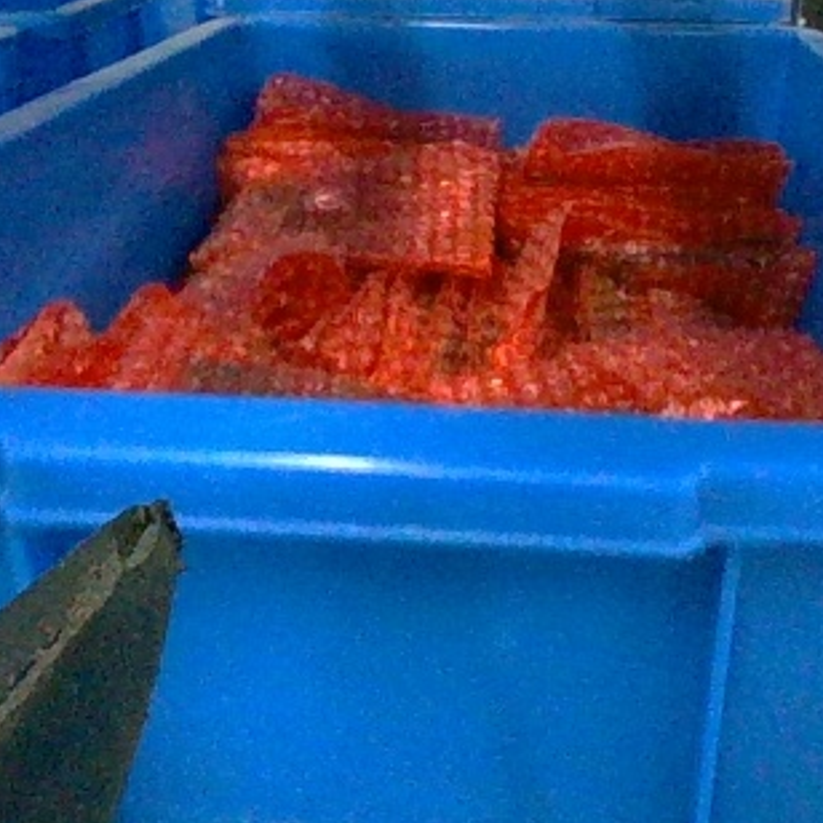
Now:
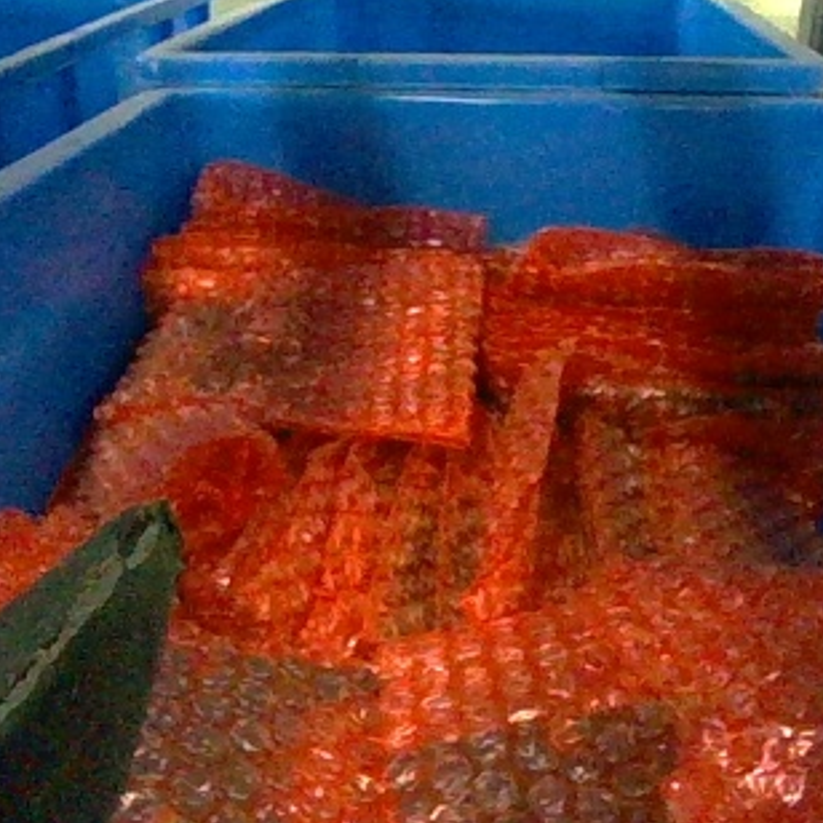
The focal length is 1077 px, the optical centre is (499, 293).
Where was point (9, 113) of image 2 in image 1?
[90, 44]
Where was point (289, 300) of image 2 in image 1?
[341, 178]
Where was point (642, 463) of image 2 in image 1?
[628, 303]
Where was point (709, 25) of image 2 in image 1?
out of view
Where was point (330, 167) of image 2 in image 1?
[368, 83]
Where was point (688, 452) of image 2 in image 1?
[665, 294]
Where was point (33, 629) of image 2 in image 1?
on the gripper
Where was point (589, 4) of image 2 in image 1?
out of view
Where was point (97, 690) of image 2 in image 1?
on the gripper
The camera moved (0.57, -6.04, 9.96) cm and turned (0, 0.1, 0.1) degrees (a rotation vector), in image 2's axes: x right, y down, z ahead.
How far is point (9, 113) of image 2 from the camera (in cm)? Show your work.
Same point in image 1: (90, 44)
Lens distortion: small
Without the rotation = (90, 44) rotated by (0, -0.1, -0.1) degrees = (87, 45)
Shift in x = 87 - 9 = 78 px
Pixels from centre = 87 - 499 = -412 px
Depth = (focal length * move right - pixels from centre * move ahead) / shift = (1077 * 0.57 - (-412) * 9.96) / 78 = (613.89 - (-4103.52)) / 78 = 4717.41 / 78 = 60.5 cm
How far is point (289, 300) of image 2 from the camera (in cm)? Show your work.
Same point in image 1: (341, 178)
Lens distortion: small
Without the rotation = (341, 178) rotated by (0, -0.1, -0.1) degrees = (339, 178)
Shift in y = 178 - 300 = -122 px
Pixels from centre = 178 - 293 = -115 px
Depth = (focal length * move down - pixels from centre * move ahead) / shift = (1077 * (-6.04) - (-115) * 9.96) / (-122) = (-6505.08 - (-1145.4)) / (-122) = -5359.68 / (-122) = 43.9 cm
